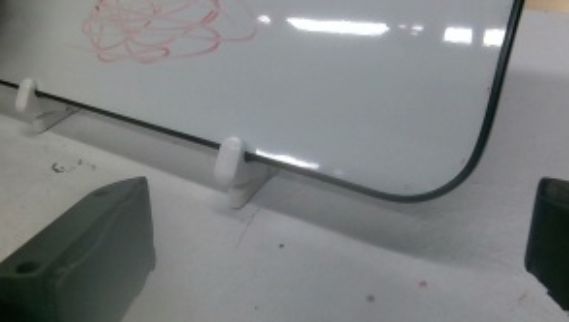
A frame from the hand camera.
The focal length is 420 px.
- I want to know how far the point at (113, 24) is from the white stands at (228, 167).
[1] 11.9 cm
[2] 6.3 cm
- 1
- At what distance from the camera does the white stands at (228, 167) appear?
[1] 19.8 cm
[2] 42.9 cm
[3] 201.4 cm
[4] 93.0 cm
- 1
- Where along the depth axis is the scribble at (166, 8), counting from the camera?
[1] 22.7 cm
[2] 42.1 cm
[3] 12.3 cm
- 1
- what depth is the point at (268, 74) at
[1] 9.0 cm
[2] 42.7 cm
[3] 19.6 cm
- 3
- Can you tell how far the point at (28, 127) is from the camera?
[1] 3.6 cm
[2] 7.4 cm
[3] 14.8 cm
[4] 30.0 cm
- 4
